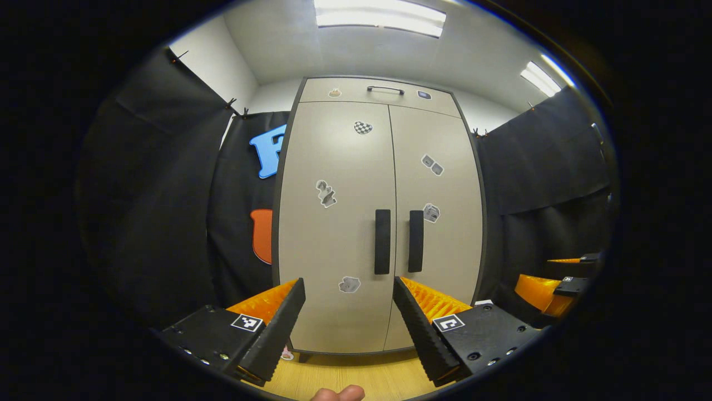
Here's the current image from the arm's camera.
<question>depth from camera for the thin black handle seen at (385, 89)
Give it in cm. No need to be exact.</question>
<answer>45 cm</answer>
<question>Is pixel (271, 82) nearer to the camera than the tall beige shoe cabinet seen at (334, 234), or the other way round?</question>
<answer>the tall beige shoe cabinet seen at (334, 234)</answer>
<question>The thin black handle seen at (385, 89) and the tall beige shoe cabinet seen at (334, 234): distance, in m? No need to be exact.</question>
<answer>0.50 m</answer>
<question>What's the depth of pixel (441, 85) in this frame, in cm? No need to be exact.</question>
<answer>151 cm</answer>
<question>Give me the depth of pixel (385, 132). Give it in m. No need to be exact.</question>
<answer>0.41 m</answer>
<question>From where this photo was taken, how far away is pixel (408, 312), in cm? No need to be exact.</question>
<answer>10 cm</answer>
